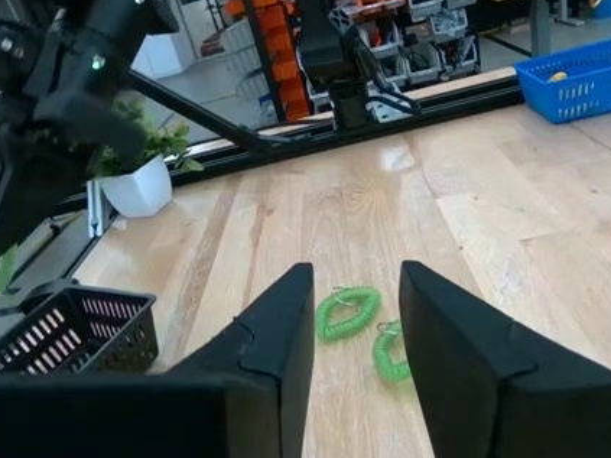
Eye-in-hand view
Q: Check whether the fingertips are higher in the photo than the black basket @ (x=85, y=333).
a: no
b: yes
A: b: yes
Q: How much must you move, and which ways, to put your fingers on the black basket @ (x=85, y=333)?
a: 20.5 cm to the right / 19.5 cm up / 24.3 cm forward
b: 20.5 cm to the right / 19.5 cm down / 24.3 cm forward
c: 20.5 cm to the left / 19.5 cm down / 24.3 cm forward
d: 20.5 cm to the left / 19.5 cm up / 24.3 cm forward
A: c: 20.5 cm to the left / 19.5 cm down / 24.3 cm forward
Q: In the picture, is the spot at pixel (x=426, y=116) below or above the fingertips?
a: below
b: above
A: b: above
